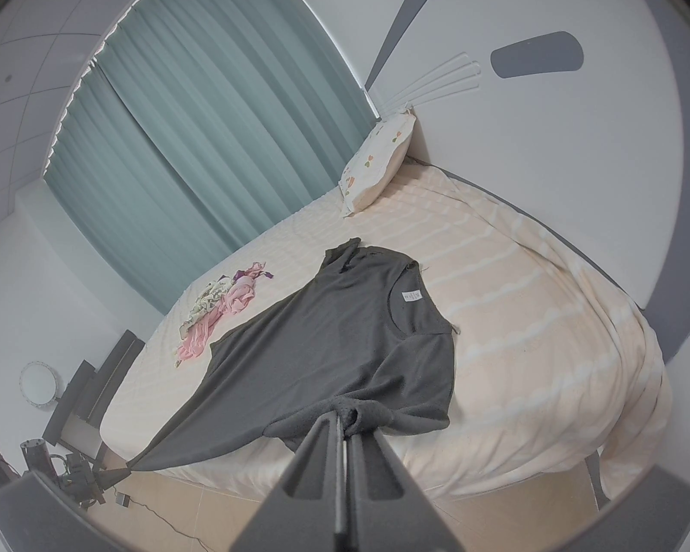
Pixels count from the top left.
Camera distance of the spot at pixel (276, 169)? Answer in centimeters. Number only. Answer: 160.0
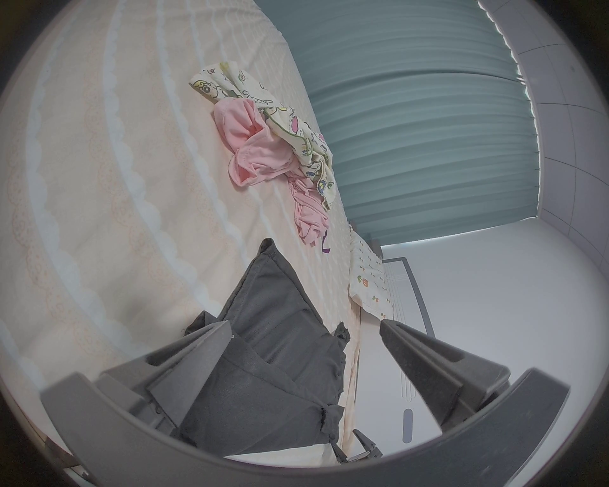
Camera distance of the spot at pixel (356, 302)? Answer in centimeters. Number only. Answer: 85.0
